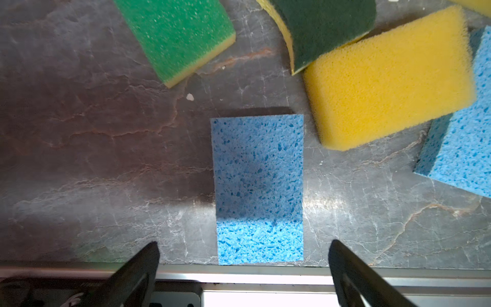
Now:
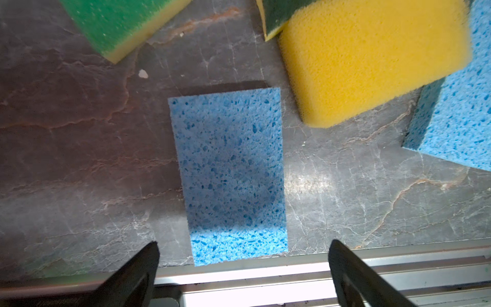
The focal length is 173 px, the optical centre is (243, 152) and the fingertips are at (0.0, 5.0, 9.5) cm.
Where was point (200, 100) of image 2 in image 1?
[236, 121]
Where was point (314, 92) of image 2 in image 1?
[333, 120]
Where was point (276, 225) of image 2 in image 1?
[293, 234]
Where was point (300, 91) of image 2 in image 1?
[320, 118]
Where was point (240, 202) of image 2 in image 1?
[263, 210]
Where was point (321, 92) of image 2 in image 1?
[339, 120]
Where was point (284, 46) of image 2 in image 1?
[308, 80]
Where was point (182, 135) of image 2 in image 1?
[219, 148]
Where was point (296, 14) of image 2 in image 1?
[320, 58]
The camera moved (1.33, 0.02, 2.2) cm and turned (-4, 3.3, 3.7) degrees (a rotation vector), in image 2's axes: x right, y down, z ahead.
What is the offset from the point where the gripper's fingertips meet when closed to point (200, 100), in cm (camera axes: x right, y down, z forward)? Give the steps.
Match in image 1: (236, 121)
Lens distortion: small
With the camera's turn undone = (236, 121) rotated by (4, -3.3, -3.7) degrees = (223, 109)
Parallax in x = 223 - 200 = 23 px
Pixels from centre = 223 - 243 = -20 px
Depth = (focal length · move right - pixels from centre · move ahead) / parallax = (173 · 1.33 - (-20) · 2.2) / 23 = (230.09 - (-44)) / 23 = 274.09 / 23 = 11.9 cm
Right of the camera ≈ -3.0 cm
Down from the camera ≈ -3.4 cm
From the fingertips = (right, down, depth) - fingertips = (-3.0, -3.4, 11.9) - (0.0, 5.0, 9.5) = (-3.0, -8.4, 2.4) cm
Would the fingertips close on that exact spot? no
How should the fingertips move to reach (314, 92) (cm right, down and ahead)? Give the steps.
Match in image 1: (333, 120)
Lens distortion: small, but non-square pixels can throw off triangulation
Depth by eye ≈ 11.3 cm
Right of the camera ≈ 4.6 cm
Down from the camera ≈ -3.7 cm
From the fingertips = (right, down, depth) - fingertips = (4.6, -3.7, 11.3) - (0.0, 5.0, 9.5) = (4.6, -8.7, 1.8) cm
Would the fingertips close on that exact spot? no
